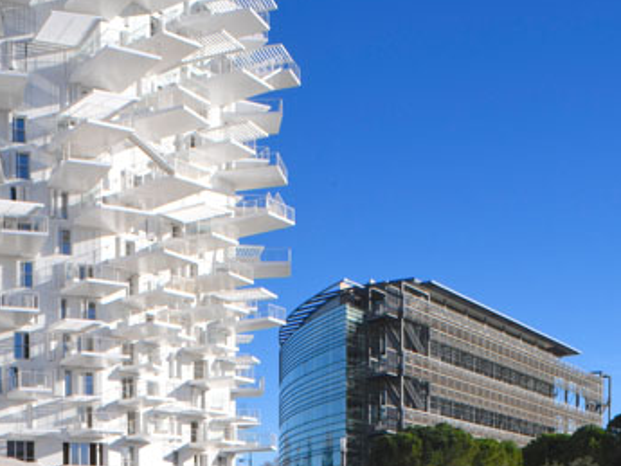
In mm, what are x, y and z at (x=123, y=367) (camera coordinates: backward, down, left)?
(-75347, 7311, 10118)

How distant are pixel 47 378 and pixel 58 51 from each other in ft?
58.1

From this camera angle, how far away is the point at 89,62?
7383cm

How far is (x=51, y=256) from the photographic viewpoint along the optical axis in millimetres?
74286

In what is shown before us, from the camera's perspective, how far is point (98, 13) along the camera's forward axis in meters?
75.0

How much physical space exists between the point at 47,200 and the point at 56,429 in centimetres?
1217

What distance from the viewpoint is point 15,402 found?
7098 centimetres

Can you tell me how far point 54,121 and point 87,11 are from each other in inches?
245

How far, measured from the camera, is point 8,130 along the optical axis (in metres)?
73.2

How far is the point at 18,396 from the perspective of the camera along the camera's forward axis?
2775 inches

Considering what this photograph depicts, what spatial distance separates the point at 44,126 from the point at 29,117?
0.92m

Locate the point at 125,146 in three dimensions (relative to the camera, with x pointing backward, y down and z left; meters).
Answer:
(-77.68, -4.83, 10.36)

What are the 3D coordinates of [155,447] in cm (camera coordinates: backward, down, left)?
(-7764, 1190, 860)

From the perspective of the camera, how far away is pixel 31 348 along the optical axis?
238 feet

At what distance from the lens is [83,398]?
7331 centimetres

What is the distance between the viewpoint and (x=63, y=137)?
73867 mm

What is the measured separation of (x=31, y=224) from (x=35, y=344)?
250 inches
